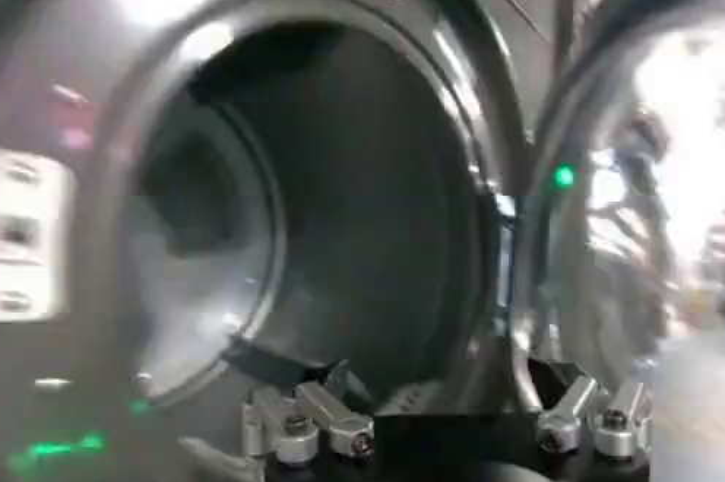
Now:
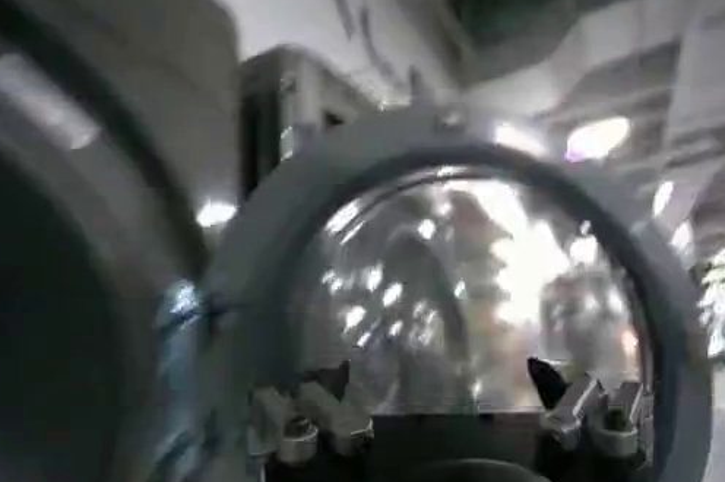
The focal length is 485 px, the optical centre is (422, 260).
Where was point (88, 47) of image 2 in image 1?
[484, 14]
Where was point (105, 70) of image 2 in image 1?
[490, 32]
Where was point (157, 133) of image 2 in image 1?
[510, 80]
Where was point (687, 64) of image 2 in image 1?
out of view
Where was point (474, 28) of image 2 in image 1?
out of view
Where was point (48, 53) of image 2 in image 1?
[464, 23]
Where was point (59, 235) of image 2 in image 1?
[456, 163]
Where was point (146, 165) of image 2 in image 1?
[502, 107]
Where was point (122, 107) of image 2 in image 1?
[494, 60]
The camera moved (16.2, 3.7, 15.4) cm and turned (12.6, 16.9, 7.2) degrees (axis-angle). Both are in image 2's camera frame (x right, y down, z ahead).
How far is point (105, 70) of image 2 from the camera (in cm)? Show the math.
Match in image 1: (490, 32)
Lens distortion: small
Without the rotation = (490, 32) rotated by (-12.6, -16.9, -7.2) degrees = (325, 153)
Shift in x = 325 - 105 = 220 px
Pixels from centre = 325 - 422 = -97 px
Depth = (focal length * move right - pixels from centre * move ahead) / shift = (485 * 16.2 - (-97) * 15.4) / 220 = (7857 - (-1493.8)) / 220 = 9350.8 / 220 = 42.5 cm
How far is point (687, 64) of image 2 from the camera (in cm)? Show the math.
Match in image 1: out of view, so can't triangulate
Estimated depth: about 484.4 cm
